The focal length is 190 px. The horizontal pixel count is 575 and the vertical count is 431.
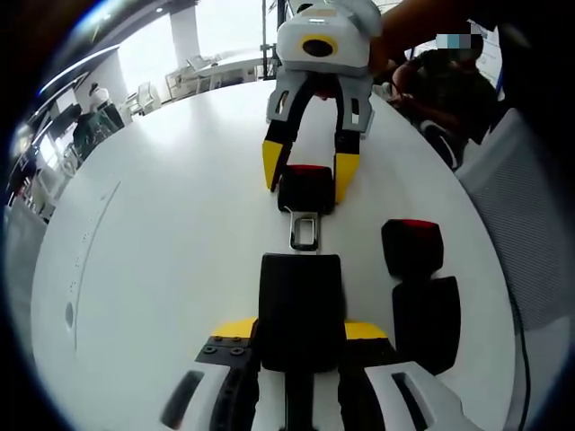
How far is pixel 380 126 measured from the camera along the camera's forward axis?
10.70 inches

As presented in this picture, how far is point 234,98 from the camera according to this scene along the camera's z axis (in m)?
0.374

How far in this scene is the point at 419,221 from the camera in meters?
0.131

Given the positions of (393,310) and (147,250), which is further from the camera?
(147,250)

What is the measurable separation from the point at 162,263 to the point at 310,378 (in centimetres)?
15.3

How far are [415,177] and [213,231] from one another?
23.9cm

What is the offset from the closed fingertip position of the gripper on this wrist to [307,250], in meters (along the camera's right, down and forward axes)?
(0.006, -0.040, 0.033)

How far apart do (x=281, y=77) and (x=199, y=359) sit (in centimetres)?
22.2

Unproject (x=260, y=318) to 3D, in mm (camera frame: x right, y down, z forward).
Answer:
(-18, 48, 92)

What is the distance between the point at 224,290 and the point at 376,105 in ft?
1.473

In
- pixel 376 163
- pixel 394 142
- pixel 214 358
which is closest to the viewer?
pixel 214 358

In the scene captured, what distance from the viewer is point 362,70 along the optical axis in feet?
0.389

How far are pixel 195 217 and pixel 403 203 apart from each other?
0.213m

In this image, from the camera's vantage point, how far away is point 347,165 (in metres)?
0.155

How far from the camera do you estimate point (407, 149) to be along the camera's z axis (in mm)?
235

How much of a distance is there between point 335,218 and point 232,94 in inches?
18.36

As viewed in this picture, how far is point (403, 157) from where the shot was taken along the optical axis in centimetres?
22.2

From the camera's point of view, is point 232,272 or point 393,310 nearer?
point 393,310

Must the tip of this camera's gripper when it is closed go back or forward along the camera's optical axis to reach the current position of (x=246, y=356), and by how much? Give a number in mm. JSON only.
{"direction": "back", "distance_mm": 50}

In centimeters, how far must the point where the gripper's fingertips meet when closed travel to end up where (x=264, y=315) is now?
3.3

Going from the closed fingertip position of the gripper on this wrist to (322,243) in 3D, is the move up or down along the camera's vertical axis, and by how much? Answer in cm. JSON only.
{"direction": "up", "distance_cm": 4.5}

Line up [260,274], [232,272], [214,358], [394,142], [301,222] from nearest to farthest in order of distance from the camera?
[214,358] < [260,274] < [232,272] < [301,222] < [394,142]

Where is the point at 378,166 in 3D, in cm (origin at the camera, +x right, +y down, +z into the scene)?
(10.1, -7.5, 20.8)

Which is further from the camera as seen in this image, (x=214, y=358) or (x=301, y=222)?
(x=301, y=222)

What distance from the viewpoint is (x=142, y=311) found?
115 mm

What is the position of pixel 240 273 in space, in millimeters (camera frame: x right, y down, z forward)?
(-42, 35, 139)

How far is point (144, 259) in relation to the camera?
0.464ft
